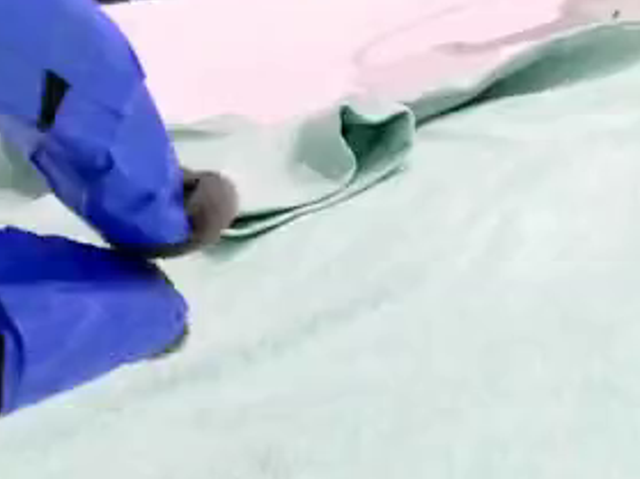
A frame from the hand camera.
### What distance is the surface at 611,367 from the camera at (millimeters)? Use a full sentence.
Measured from the camera, the surface at 611,367 is 159mm away.

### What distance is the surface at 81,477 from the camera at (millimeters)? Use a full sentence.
Measured from the camera, the surface at 81,477 is 160mm away.

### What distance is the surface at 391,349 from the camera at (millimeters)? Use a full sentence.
Measured from the camera, the surface at 391,349 is 178mm away.

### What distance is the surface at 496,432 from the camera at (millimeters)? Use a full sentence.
Measured from the camera, the surface at 496,432 is 149mm away.

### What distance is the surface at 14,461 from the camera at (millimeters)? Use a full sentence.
Measured from the camera, the surface at 14,461 is 168mm away.

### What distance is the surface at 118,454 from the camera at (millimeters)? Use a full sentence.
Measured from the camera, the surface at 118,454 is 164mm away.

